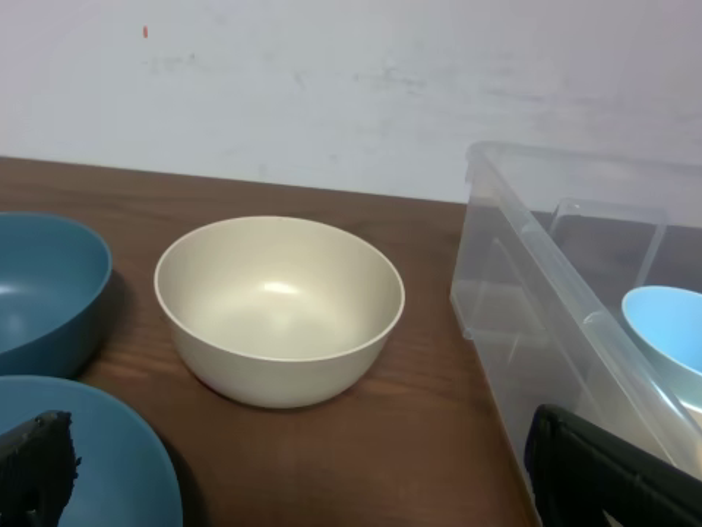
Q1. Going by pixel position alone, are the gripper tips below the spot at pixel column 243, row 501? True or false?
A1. false

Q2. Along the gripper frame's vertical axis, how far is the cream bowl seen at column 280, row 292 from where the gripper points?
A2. 0.120 metres down

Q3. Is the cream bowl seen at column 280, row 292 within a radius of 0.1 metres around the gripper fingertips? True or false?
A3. false

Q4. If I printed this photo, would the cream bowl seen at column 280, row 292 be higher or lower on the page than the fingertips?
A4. higher

